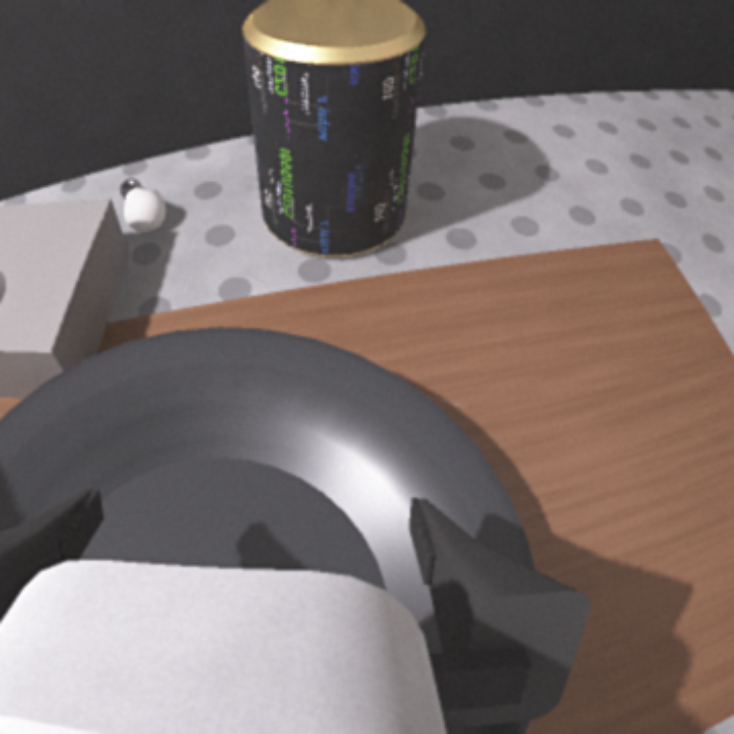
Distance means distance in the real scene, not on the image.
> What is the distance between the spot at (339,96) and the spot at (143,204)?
122 millimetres
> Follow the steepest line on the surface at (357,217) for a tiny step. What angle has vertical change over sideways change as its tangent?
90 degrees
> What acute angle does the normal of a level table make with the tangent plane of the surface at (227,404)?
62 degrees
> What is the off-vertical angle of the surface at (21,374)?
0 degrees
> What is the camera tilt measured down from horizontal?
56 degrees
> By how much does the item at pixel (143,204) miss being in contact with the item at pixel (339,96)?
49 millimetres
